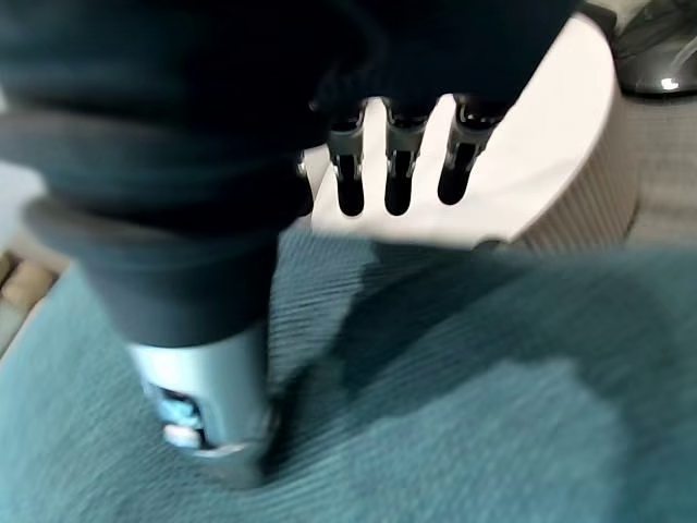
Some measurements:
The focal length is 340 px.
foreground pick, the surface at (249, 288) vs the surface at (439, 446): surface at (249, 288)
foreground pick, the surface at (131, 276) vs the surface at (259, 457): surface at (131, 276)
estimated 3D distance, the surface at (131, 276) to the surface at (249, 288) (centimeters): 1.7
